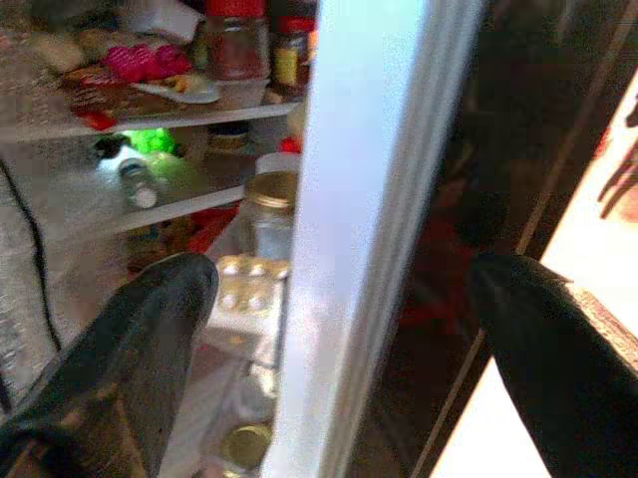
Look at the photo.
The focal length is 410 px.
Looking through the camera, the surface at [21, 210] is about 40.1 cm away.
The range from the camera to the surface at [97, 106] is 51.2 cm.
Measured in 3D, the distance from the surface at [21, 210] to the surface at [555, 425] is 47.8 cm.
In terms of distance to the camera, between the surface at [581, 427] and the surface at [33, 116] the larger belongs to the surface at [33, 116].
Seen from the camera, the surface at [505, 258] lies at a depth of 9.0 cm.
